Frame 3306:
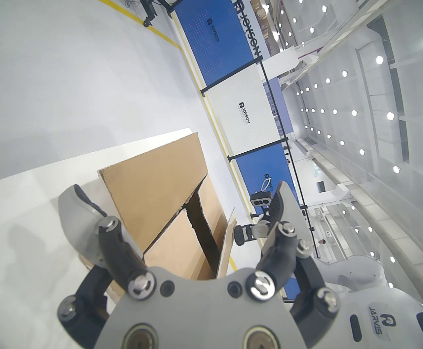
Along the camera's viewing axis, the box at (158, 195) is 0.24 m out.
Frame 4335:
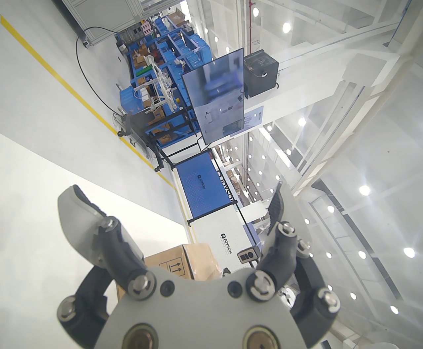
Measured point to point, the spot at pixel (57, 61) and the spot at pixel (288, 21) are 4.98 m apart.
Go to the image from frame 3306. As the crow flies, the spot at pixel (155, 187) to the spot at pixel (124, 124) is 1.23 m.
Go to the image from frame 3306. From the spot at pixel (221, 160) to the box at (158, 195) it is 2.76 m.
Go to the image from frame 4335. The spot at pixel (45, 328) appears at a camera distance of 0.16 m.
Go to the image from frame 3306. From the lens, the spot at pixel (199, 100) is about 2.79 m away.
